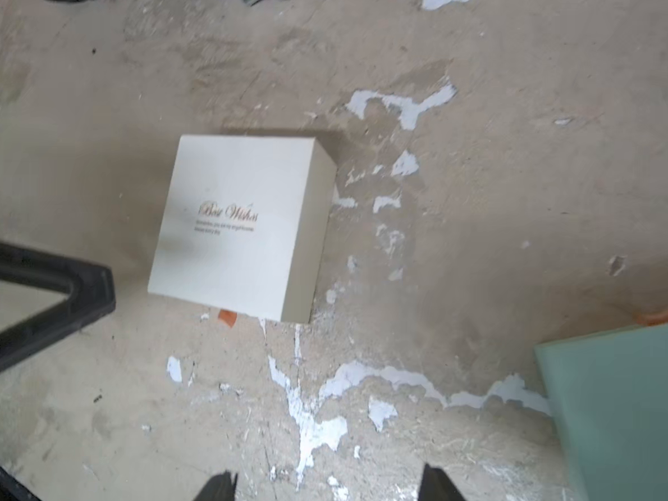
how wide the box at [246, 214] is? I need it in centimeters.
9.7 cm
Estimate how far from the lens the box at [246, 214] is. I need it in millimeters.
206 mm
